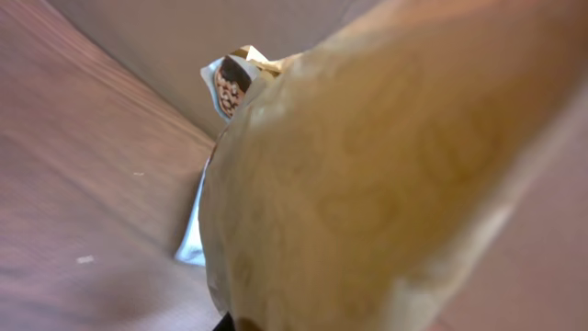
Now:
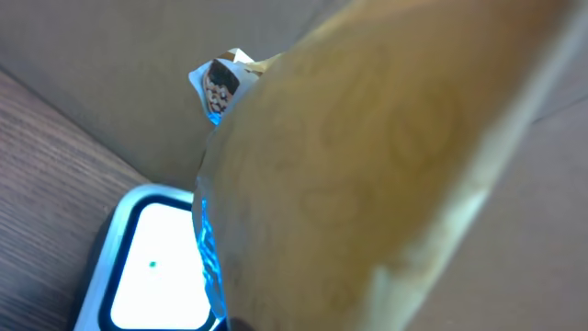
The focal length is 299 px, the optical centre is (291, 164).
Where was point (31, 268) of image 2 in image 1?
[169, 198]
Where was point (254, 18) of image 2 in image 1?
[286, 48]
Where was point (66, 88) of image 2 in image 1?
[180, 93]
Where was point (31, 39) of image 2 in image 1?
[162, 65]
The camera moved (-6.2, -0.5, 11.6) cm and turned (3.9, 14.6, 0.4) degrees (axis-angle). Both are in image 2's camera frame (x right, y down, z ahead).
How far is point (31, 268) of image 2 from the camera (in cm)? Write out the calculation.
Same point in image 1: (169, 198)
Lens distortion: small
Corrected for the turn = (169, 198) rotated by (-3.9, -14.6, -0.4) degrees = (66, 227)
Parallax in y = 227 - 268 = -41 px
Pixels from centre = 227 - 164 = 63 px
Depth = (focal length × move down - pixels from centre × move ahead) / parallax = (299 × (-0.5) - 63 × 11.6) / (-41) = (-149.5 - 730.8) / (-41) = -880.3 / (-41) = 21.5 cm
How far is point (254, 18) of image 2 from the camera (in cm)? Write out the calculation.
Same point in image 1: (286, 48)
Lens distortion: small
Corrected for the turn = (286, 48) rotated by (-3.9, -14.6, -0.4) degrees = (208, 67)
Parallax in y = 67 - 18 = 49 px
Pixels from centre = 67 - 164 = -97 px
Depth = (focal length × move down - pixels from centre × move ahead) / parallax = (299 × (-0.5) - (-97) × 11.6) / 49 = (-149.5 - (-1125.2)) / 49 = 975.7 / 49 = 19.9 cm
